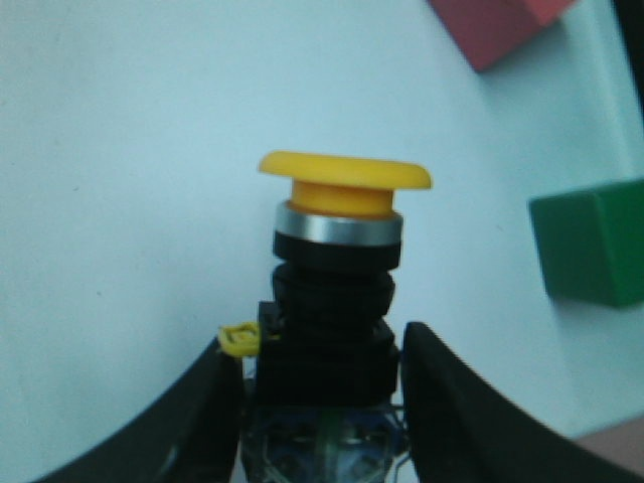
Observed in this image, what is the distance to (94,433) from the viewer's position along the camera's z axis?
0.611ft

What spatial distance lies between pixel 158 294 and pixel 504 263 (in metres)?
0.148

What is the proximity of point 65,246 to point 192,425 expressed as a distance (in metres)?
0.138

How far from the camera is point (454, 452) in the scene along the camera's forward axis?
7.6 cm

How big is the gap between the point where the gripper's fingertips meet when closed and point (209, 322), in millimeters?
92

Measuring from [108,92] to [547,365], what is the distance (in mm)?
219

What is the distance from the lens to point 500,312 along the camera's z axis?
0.720 feet

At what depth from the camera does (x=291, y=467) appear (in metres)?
0.103

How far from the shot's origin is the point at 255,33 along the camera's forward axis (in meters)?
0.204

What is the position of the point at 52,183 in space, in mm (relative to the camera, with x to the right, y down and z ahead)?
(-102, -18, 186)

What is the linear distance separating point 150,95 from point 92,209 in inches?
1.97

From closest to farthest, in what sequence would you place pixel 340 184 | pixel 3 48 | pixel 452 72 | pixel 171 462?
1. pixel 171 462
2. pixel 340 184
3. pixel 3 48
4. pixel 452 72

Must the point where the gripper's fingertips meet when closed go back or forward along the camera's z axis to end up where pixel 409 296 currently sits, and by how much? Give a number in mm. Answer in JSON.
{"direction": "forward", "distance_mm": 93}

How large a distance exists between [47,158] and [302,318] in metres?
0.138

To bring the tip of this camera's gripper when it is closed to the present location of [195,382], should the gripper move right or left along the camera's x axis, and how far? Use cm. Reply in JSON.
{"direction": "left", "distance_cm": 2.4}

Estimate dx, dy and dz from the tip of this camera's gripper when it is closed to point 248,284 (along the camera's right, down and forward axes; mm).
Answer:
(-32, -10, 81)

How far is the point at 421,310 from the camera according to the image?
8.33 inches

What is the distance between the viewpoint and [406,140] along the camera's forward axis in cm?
21.6

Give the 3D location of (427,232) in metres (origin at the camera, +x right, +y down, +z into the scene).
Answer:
(0.044, 0.001, 0.214)

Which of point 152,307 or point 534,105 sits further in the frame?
point 534,105

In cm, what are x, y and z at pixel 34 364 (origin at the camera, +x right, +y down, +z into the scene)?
(-10.7, 4.9, 18.2)

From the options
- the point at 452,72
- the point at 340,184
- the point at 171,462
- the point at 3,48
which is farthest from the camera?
the point at 452,72

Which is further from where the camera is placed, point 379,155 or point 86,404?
point 379,155

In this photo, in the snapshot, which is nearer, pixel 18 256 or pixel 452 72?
pixel 18 256

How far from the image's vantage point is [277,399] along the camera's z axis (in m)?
0.101

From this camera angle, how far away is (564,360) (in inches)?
8.87
